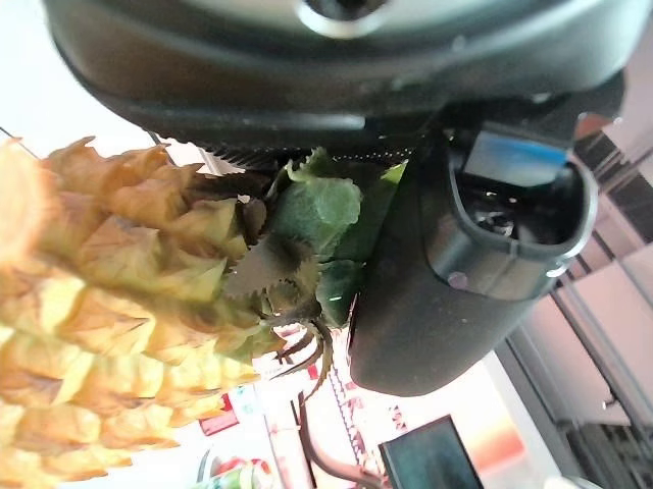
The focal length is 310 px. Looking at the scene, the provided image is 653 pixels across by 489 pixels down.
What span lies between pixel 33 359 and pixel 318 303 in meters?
0.069

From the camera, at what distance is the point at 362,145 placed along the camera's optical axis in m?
0.064

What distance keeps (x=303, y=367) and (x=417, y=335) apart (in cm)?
5.5

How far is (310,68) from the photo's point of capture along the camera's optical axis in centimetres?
4.5

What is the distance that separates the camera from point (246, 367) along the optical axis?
100 mm

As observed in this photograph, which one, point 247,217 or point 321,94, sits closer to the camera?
point 321,94

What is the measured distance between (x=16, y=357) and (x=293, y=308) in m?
0.065

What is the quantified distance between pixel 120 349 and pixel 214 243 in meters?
0.037

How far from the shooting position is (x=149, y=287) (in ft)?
0.273

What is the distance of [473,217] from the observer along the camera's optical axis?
0.053 m

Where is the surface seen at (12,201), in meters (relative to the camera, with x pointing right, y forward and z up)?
(-0.079, 0.074, 0.014)

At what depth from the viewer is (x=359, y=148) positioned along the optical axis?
6.6cm

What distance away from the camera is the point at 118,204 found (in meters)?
0.085

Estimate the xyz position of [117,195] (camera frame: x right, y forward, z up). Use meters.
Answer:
(-0.063, 0.087, 0.018)

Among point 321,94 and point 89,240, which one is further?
point 89,240

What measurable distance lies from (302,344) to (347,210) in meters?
0.058

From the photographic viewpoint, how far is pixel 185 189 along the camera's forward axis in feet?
0.302

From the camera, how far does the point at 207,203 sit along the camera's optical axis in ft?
0.298

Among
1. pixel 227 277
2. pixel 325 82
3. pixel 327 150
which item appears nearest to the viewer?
pixel 325 82

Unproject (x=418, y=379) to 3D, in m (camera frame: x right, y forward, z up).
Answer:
(0.022, 0.087, -0.034)

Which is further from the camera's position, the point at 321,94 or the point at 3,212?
the point at 3,212

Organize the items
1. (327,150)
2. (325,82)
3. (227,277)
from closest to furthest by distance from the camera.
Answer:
(325,82) < (327,150) < (227,277)
